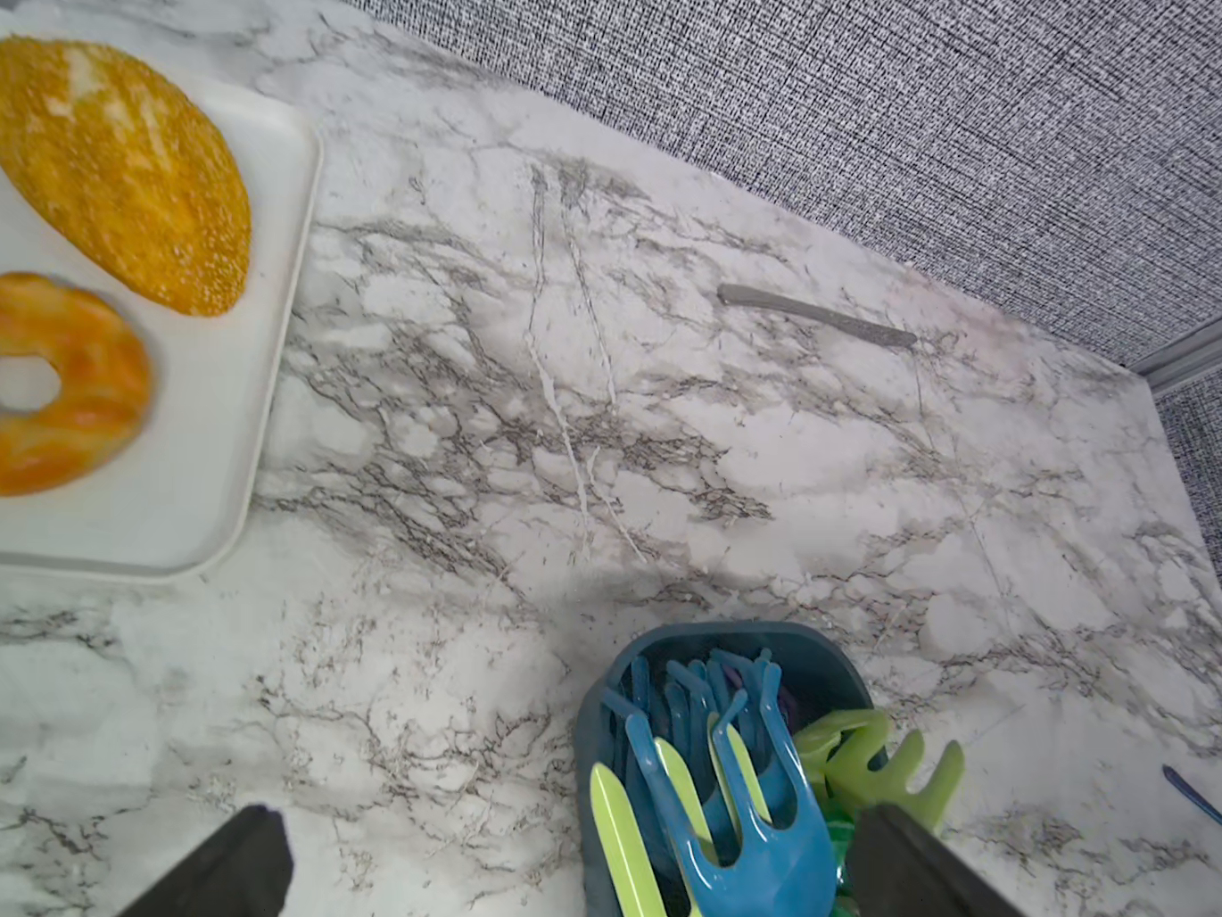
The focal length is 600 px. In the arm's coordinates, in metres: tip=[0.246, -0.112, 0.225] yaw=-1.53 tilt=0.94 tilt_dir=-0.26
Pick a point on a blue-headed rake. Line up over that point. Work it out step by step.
Blue-headed rake: at (748, 838)
Going straight down, the gripper lands at: (386, 795)
Offset right in the image ≈ 0.122 m
Offset up in the image ≈ -0.013 m
Image right, in the arm's axes = (cos(yaw), sin(yaw)) = (cos(-1.53), sin(-1.53)) = (0.041, -0.999)
Image up, in the arm's axes = (-sin(yaw), cos(yaw)) = (0.999, 0.041)
Move = offset right × image right + offset up × image up = 0.122 × (0.041, -0.999) + (-0.013) × (0.999, 0.041) = (-0.008, -0.122) m
New position = tip + move = (0.246, -0.112) + (-0.008, -0.122) = (0.238, -0.234) m
Distance to move = √((-0.008)² + (-0.122)²) = 0.122 m
Lined up to begin with (within 0.02 m)? 0.122 ≥ 0.02, so no
